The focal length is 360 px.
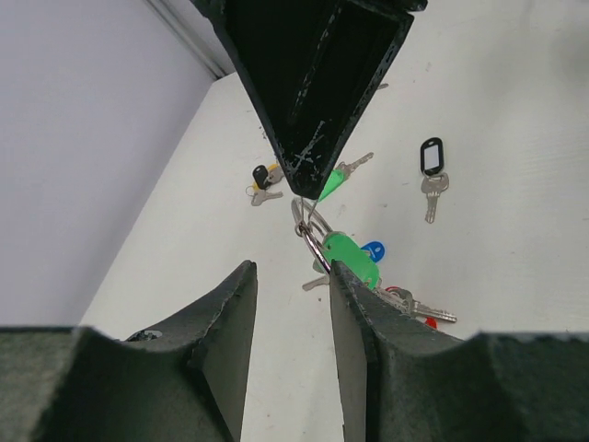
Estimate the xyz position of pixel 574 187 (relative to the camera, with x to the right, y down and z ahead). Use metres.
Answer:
(0.209, -0.028, 0.266)

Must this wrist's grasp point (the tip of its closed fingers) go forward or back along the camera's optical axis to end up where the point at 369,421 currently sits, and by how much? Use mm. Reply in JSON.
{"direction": "back", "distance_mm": 79}

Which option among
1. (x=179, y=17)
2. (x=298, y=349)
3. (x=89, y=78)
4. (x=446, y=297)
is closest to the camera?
(x=446, y=297)

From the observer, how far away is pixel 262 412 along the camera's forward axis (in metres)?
0.318

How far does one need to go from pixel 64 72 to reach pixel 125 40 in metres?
0.151

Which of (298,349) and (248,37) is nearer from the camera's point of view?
(248,37)

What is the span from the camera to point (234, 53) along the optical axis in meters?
0.126

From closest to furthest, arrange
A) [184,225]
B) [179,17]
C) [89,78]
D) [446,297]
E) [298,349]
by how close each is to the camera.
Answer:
[446,297] → [298,349] → [184,225] → [89,78] → [179,17]

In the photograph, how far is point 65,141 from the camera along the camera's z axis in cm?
63.0

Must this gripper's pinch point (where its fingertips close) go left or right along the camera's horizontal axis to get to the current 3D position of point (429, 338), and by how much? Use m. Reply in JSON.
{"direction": "right", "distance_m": 0.027}

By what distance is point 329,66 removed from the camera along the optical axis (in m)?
0.131

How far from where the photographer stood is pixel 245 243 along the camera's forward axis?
0.459m

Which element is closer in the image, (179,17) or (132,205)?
(132,205)

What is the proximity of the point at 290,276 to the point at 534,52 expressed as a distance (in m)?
0.332

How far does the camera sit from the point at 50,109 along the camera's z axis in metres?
0.614

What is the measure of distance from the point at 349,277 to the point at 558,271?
204 mm

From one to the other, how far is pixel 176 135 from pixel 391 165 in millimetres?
576

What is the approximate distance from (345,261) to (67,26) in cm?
73.8

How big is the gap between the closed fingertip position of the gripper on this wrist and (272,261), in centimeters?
26.5

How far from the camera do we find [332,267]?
0.135m

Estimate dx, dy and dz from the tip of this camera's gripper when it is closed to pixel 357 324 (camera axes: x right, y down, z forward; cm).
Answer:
(1.4, 0.5, -6.6)

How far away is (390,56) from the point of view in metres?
0.122

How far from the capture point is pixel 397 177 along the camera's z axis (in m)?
0.371

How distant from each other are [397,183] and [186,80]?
0.657 meters

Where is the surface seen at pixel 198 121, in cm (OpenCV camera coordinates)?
(-20.8, -22.3, 77.6)

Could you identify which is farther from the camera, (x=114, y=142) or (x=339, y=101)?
(x=114, y=142)

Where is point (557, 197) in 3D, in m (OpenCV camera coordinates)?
(0.198, -0.020, 0.269)
